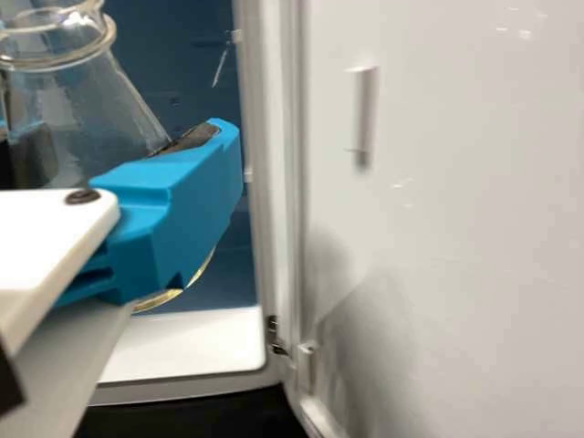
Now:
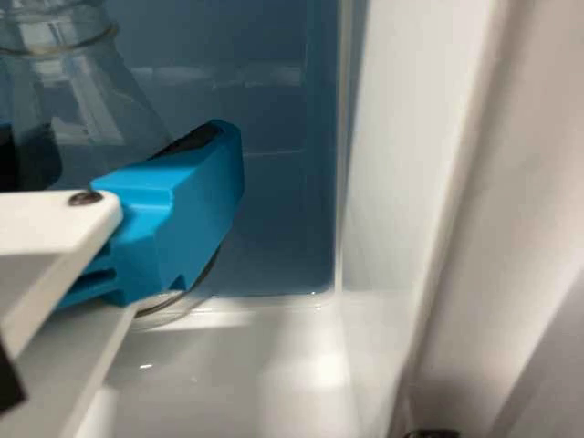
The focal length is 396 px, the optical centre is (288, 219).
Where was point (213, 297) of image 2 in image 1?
[204, 310]
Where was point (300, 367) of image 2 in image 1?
[241, 331]
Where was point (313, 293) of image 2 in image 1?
[250, 306]
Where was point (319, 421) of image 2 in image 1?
[247, 347]
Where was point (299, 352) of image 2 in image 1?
[242, 327]
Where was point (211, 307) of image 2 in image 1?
[203, 313]
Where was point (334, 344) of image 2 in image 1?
[257, 323]
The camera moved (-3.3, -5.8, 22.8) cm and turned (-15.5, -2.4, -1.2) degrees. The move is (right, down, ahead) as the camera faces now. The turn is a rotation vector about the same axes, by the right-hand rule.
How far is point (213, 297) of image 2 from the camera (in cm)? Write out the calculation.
In image 1: (204, 310)
Lens distortion: small
Without the rotation = (204, 310) rotated by (15.5, 2.4, 1.2) degrees = (222, 199)
Disparity in y = 199 - 297 = -98 px
Pixels from centre = 199 - 219 = -20 px
Depth = (focal length * move down - pixels from centre * move ahead) / disparity = (396 * (-5.8) - (-20) * 22.8) / (-98) = (-2296.8 - (-456)) / (-98) = -1840.8 / (-98) = 18.8 cm
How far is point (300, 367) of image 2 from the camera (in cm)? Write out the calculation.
In image 1: (241, 331)
Lens distortion: small
Without the rotation = (241, 331) rotated by (15.5, 2.4, 1.2) degrees = (258, 220)
Disparity in y = 220 - 367 = -147 px
Pixels from centre = 220 - 219 = 1 px
Depth = (focal length * move down - pixels from centre * move ahead) / disparity = (396 * (-5.8) - 1 * 22.8) / (-147) = (-2296.8 - 22.8) / (-147) = -2319.6 / (-147) = 15.8 cm
